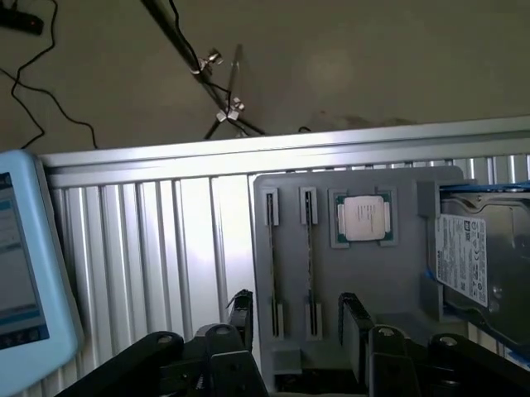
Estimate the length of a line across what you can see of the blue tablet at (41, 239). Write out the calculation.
Physical size ≈ 20.4 cm
Edges: (41, 165), (41, 378)
Apparent size = 378 - 165 = 213 px
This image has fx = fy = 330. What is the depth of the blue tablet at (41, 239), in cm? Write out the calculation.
Distance from the camera = focal length × physical size / apparent size = 330 × 20.4 / 213 = 31.6 cm
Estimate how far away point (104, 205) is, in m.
0.342
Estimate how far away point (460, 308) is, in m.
0.260
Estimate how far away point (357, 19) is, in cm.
116.1
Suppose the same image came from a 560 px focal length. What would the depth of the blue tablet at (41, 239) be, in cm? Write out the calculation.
Distance from the camera = focal length × physical size / apparent size = 560 × 20.4 / 213 = 53.6 cm
